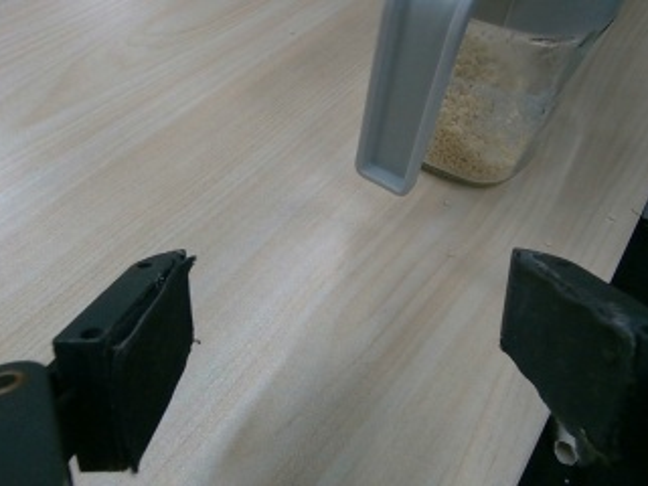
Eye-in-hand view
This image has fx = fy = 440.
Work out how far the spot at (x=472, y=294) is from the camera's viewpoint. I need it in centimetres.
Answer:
Approximately 15.8 centimetres
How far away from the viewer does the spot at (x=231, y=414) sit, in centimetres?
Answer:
Approximately 13.0 centimetres
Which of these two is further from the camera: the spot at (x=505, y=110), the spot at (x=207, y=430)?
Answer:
The spot at (x=505, y=110)
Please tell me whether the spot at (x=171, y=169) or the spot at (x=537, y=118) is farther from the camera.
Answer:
The spot at (x=171, y=169)
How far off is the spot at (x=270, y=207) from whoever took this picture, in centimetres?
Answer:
Approximately 17.7 centimetres
